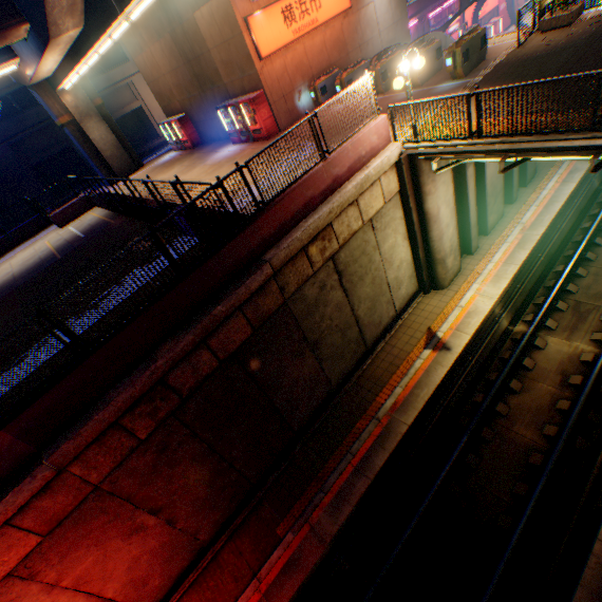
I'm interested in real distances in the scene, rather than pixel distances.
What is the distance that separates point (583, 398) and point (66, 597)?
1436 centimetres

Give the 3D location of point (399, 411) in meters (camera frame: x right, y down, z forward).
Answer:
(3.17, 3.57, 11.08)

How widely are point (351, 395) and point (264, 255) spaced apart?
6327 mm

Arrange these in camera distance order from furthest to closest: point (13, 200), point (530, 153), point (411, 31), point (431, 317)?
point (13, 200) > point (411, 31) > point (431, 317) > point (530, 153)

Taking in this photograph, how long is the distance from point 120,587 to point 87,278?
787 cm

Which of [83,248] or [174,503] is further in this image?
[83,248]

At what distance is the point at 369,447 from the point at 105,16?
55.5 feet

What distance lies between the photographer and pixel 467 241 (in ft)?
47.7

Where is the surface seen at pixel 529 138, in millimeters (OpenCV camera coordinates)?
(5450, -3877, 8272)

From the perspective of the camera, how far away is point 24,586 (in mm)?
6695

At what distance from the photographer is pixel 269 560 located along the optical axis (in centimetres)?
933

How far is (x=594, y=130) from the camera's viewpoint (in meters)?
7.54

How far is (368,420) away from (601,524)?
5690mm

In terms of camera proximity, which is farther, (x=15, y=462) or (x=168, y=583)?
(x=168, y=583)

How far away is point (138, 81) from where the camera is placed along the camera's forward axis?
32911 mm

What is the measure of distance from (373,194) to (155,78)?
19636 millimetres

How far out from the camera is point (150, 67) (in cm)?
2111

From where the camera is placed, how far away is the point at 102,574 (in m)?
7.86

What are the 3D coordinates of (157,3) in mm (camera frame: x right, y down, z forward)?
(-7263, -15053, 16742)

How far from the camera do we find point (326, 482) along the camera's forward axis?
1029cm

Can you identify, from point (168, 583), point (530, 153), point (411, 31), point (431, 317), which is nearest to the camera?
point (530, 153)

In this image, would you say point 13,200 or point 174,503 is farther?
point 13,200

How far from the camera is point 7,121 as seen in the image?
27491mm
